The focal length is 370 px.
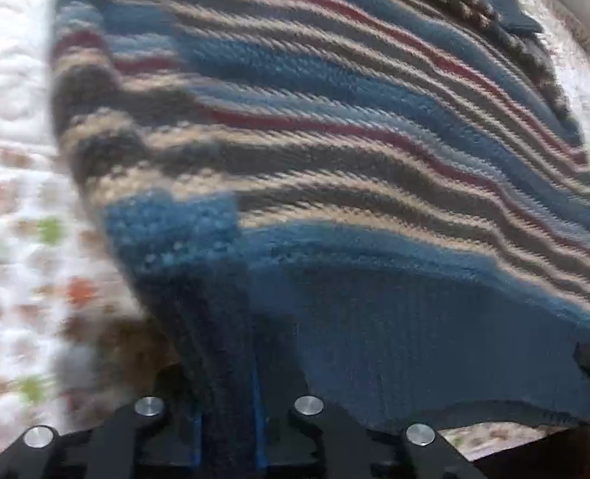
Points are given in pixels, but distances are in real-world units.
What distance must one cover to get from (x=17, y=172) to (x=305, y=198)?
137mm

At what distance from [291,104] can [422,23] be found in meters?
0.152

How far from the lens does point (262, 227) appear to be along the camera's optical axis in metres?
0.168

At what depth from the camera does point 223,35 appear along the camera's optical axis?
0.164 m

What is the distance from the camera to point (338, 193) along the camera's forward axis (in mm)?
185

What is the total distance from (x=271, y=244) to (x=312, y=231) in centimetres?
2.3

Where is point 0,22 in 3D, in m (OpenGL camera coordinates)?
(-0.153, 0.123, -0.123)

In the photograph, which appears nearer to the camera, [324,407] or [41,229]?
[324,407]

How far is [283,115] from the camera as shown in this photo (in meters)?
0.175

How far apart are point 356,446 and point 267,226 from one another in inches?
4.54

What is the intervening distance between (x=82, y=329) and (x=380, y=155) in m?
0.172

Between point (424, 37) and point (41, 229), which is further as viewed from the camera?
point (424, 37)

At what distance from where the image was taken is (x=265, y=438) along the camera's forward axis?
7.5 cm

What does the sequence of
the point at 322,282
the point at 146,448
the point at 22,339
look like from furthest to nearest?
the point at 322,282 > the point at 22,339 > the point at 146,448

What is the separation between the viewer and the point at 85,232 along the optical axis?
0.136 metres

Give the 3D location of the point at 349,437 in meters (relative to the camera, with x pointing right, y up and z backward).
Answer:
(0.014, -0.043, -0.071)

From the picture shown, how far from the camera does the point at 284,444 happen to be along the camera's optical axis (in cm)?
7.3

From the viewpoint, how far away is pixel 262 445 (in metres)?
0.072

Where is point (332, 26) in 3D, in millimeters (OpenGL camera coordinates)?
(27, 126, -192)

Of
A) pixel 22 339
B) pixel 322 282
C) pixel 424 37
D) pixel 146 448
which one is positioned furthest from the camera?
pixel 424 37

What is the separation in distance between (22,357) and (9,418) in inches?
1.14

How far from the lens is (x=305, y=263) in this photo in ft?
0.569

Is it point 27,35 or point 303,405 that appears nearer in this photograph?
point 303,405
